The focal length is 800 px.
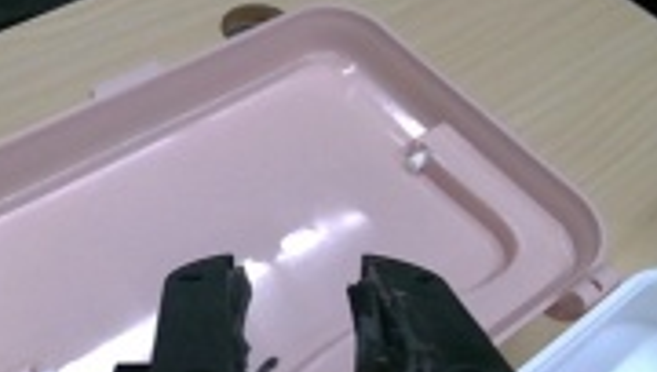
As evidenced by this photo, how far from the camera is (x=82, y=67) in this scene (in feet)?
1.554

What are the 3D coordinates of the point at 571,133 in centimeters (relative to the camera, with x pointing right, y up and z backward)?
(14.7, 3.1, -51.7)

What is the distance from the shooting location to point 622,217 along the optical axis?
0.479 meters

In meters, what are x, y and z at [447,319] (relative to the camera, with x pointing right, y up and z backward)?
(0.013, -0.015, -0.090)

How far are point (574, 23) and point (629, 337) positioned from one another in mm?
349

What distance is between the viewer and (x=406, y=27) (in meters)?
0.555

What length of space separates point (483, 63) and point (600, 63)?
0.083m

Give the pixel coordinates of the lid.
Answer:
(242,213)

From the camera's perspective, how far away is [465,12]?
57.6cm

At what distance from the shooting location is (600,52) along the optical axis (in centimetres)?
57.5

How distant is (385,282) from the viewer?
0.328ft

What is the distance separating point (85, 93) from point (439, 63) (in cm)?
22.6

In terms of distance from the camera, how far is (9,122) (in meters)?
0.435

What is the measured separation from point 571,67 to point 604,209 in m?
0.120

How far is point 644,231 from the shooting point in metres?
0.475
